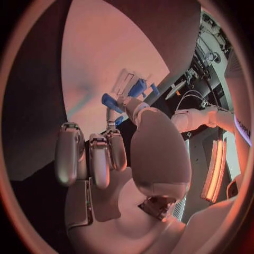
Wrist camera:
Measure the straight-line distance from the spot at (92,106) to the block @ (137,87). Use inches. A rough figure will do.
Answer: The actual distance between the spot at (92,106) and the block @ (137,87) is close to 4 in.
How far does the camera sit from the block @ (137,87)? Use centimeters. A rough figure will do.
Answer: The depth of the block @ (137,87) is 16 cm.
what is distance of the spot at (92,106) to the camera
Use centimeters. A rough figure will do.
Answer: Seen from the camera, the spot at (92,106) lies at a depth of 16 cm.
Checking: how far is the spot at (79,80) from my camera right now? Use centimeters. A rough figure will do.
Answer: The depth of the spot at (79,80) is 9 cm.
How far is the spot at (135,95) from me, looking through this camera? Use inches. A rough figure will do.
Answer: From where the picture was taken, the spot at (135,95) is about 7 in away.
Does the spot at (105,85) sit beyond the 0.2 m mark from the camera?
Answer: Nope.
